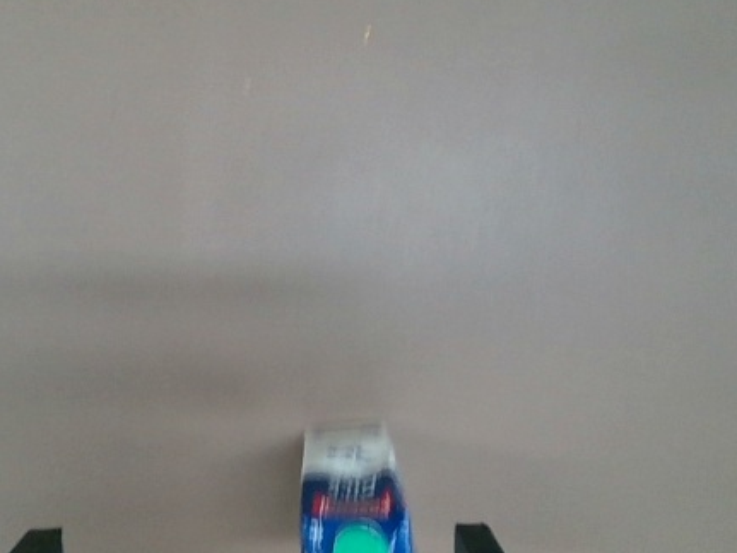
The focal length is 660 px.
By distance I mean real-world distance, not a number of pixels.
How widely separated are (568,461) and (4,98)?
2.008 feet

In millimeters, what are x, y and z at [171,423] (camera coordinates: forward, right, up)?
(598, -183, -137)

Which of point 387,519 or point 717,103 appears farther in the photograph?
point 717,103

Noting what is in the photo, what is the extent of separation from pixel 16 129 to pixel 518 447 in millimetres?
543

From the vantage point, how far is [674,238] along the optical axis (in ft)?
2.014

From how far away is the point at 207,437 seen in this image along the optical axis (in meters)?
0.601

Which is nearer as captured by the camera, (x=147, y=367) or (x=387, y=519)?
(x=387, y=519)

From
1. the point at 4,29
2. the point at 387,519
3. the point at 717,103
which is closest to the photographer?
the point at 387,519

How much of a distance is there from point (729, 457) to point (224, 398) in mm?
465

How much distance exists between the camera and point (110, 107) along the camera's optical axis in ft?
1.896

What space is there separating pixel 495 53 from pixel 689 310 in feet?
0.942

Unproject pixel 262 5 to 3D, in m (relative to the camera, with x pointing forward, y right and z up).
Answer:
(0.581, -0.094, 0.237)

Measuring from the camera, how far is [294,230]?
59.4 cm

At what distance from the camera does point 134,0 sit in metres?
0.574

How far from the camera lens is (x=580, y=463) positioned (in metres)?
0.622

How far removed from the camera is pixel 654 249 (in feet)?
2.013

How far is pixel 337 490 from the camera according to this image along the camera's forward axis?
0.486 meters

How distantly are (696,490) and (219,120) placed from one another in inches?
21.64

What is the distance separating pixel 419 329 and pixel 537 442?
0.151 m

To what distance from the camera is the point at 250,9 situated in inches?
22.85

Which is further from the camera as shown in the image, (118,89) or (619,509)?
(619,509)

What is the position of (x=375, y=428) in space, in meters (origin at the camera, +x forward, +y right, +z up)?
(0.604, 0.005, -0.139)

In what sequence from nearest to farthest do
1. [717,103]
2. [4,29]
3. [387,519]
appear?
[387,519] → [4,29] → [717,103]
